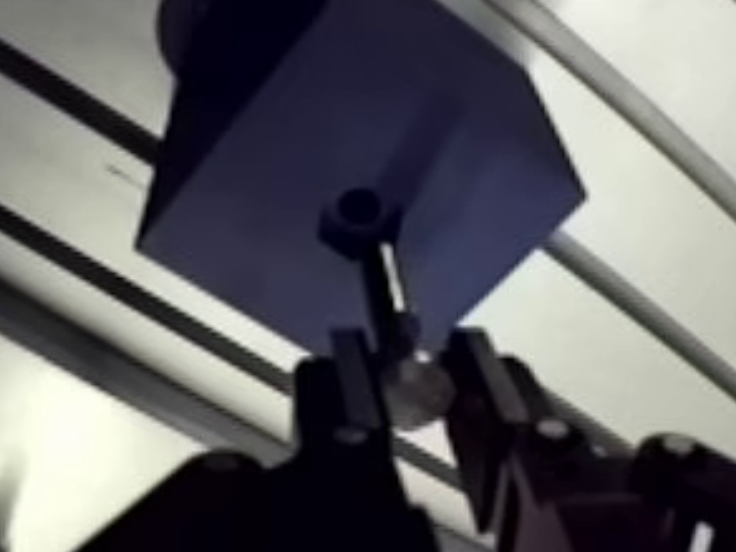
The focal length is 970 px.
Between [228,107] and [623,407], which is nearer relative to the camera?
[228,107]

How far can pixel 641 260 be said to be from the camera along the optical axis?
312 mm

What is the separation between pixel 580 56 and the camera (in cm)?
27.6

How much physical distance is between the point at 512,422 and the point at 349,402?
0.03m

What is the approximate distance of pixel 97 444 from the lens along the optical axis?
1.094 feet

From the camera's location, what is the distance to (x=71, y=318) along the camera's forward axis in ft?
1.04

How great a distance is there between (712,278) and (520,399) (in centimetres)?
19.0

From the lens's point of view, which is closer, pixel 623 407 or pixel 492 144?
pixel 492 144

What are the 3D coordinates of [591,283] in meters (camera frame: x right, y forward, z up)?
(0.076, 0.323, -0.003)

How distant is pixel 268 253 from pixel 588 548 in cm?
12.6

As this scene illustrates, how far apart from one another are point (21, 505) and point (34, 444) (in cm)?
3.7

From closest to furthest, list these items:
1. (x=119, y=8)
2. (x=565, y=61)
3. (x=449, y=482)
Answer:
(x=119, y=8), (x=565, y=61), (x=449, y=482)

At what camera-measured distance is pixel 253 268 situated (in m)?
0.22

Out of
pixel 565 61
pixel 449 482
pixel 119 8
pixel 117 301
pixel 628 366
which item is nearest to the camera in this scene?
pixel 119 8

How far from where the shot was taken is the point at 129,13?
0.26m

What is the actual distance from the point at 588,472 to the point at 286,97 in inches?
4.04

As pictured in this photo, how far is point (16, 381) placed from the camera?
315 millimetres

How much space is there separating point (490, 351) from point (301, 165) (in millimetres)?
63

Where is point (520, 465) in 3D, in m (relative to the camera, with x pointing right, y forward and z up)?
(0.022, 0.137, -0.027)

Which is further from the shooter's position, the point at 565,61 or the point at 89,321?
the point at 89,321

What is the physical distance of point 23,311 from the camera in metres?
0.31

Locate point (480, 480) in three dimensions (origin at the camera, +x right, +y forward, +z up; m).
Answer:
(0.018, 0.152, -0.033)

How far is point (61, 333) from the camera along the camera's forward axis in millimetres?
316
